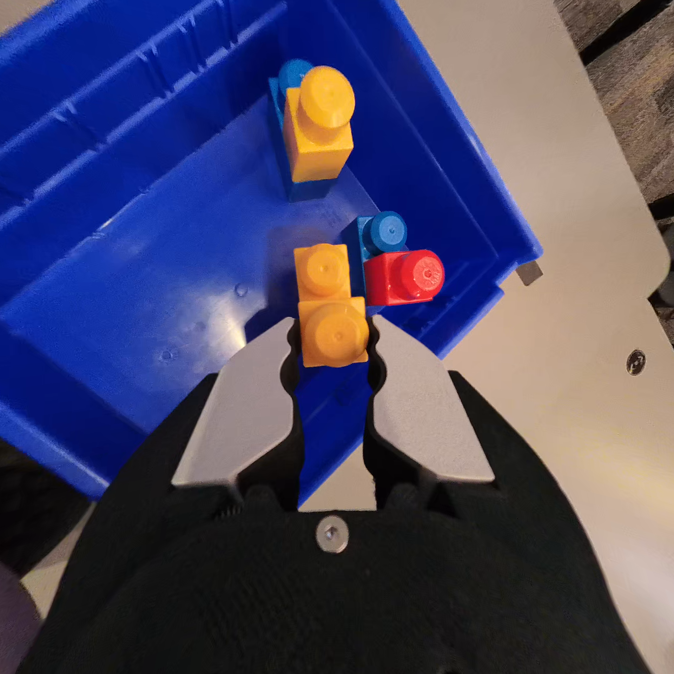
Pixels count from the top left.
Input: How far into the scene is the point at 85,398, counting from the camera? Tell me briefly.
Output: About 0.198m from the camera.
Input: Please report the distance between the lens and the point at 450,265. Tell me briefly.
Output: It's 0.221m away.
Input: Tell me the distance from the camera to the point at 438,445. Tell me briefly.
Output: I'd say 0.070m.
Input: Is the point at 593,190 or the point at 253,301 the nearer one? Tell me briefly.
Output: The point at 253,301 sits closer.
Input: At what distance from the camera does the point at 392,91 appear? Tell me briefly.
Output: About 0.158m.
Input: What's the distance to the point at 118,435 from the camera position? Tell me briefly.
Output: Roughly 0.200m.
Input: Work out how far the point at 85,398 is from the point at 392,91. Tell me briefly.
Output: Just about 0.278m.
